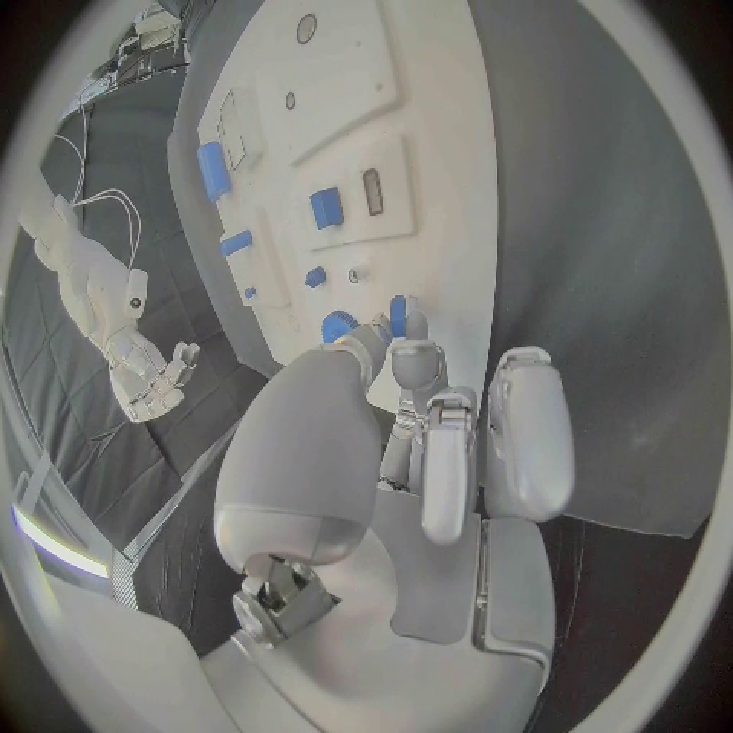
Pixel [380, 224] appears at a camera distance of 13 cm.
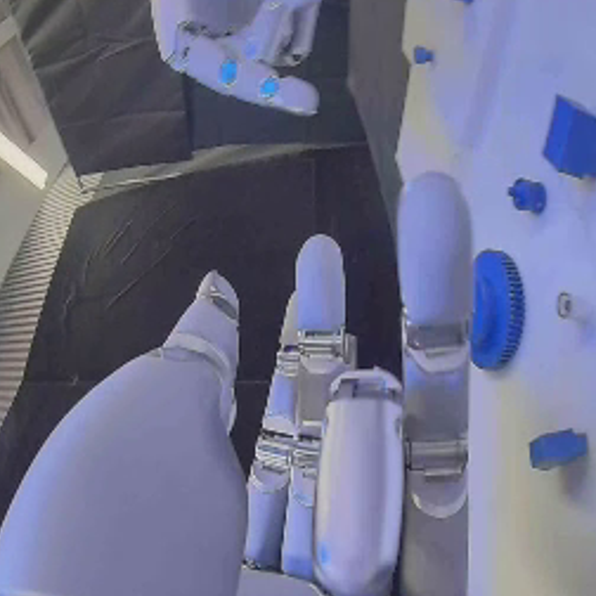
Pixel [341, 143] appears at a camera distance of 130 cm.
